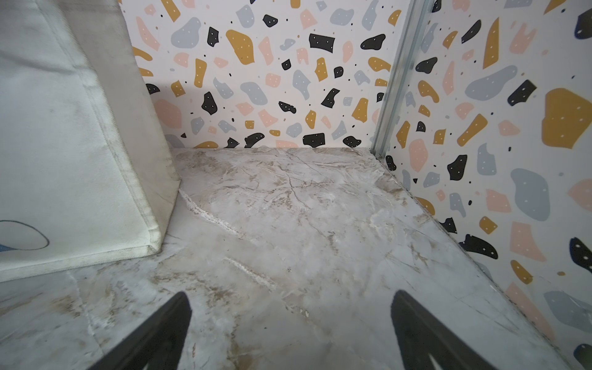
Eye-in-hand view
- the point at (185, 143) behind the point at (125, 67) (depth): 28 cm
- sensor-to-point at (171, 240) distance: 25 cm
- camera depth of the point at (426, 341): 7 cm
- closer: the point at (186, 318) or the point at (485, 318): the point at (186, 318)
- the point at (186, 318)–the point at (171, 240) distance: 19 cm
- 3D distance between the point at (125, 67) and the point at (426, 341): 30 cm
- depth at the point at (407, 228): 29 cm
